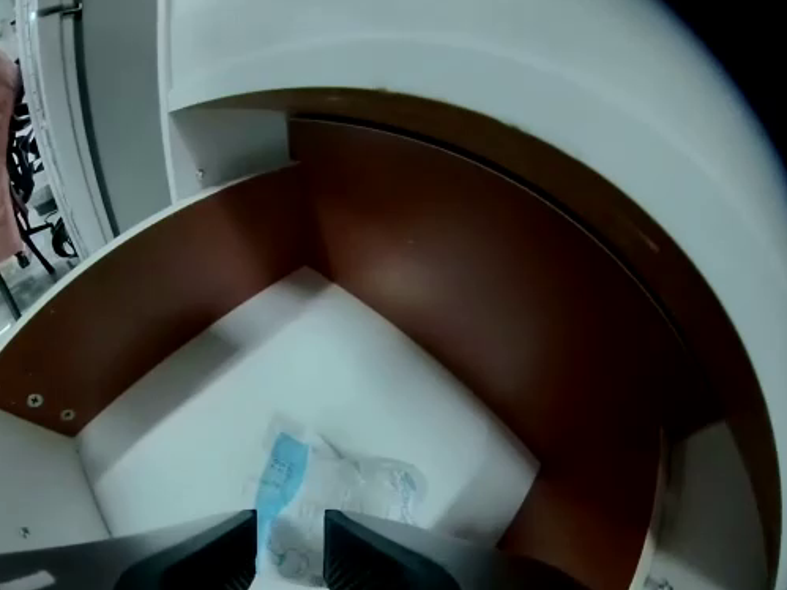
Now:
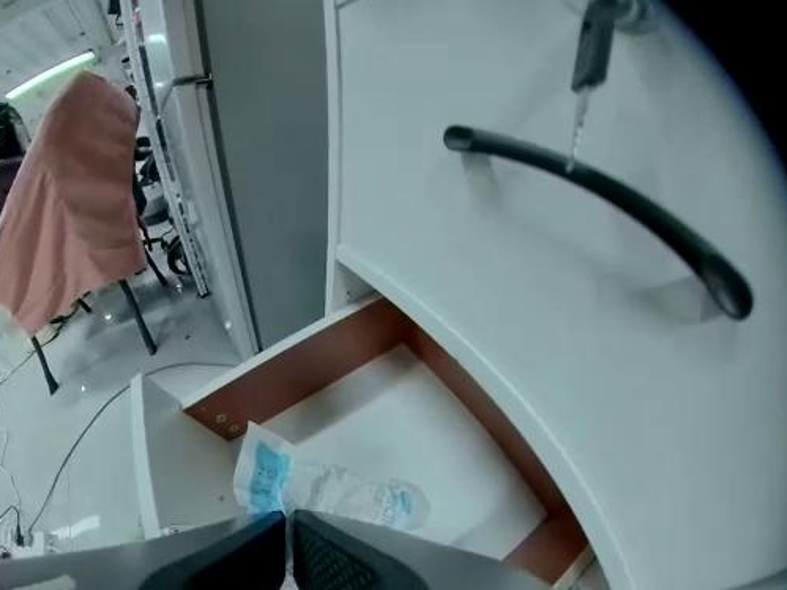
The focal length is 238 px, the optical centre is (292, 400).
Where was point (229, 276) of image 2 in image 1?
[95, 232]
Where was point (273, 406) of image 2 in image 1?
[120, 371]
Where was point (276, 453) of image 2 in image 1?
moved
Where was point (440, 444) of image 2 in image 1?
[379, 388]
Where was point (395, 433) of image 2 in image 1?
[307, 382]
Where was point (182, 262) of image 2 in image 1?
[68, 244]
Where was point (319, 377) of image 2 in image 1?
[182, 317]
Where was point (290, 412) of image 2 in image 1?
[152, 378]
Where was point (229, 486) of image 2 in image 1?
[58, 507]
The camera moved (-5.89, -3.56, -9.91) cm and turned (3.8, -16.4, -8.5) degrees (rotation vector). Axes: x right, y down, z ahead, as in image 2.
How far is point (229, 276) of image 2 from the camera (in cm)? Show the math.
Same point in image 1: (95, 232)
Lens distortion: too large to triangulate
Estimated depth ~ 49.9 cm
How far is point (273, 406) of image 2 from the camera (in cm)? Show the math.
Same point in image 1: (120, 371)
Lens distortion: too large to triangulate
Estimated depth ~ 30.4 cm
